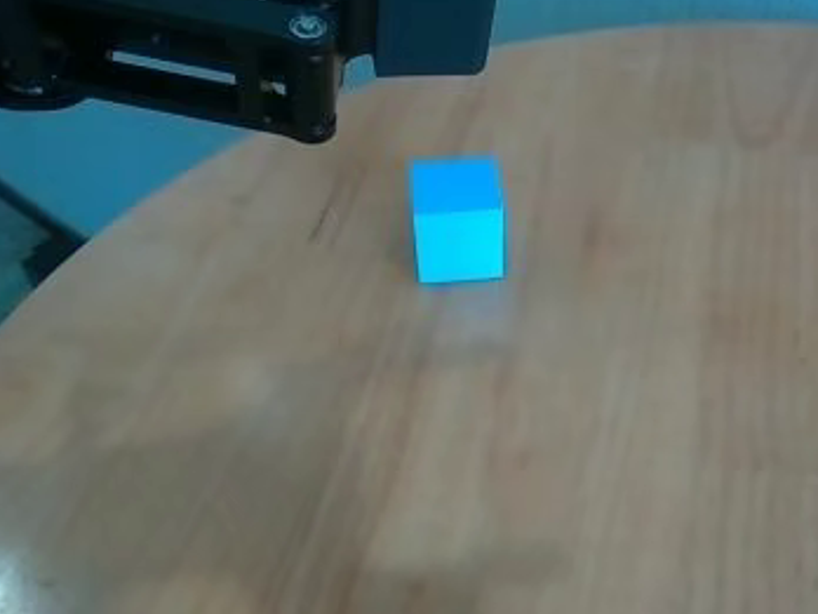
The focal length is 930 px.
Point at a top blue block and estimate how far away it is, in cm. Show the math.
Position in the image: (466, 184)
Edge pixels: (413, 188), (500, 182)
Apparent span = √((500 - 413)² + (188 - 182)²) = 87 px
Physical span ≈ 3.0 cm
Depth = focal length × physical span / apparent span = 930 × 3.0 / 87 = 32.1 cm
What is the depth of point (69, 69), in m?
0.13
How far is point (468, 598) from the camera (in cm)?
25.1
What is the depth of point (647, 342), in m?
0.31
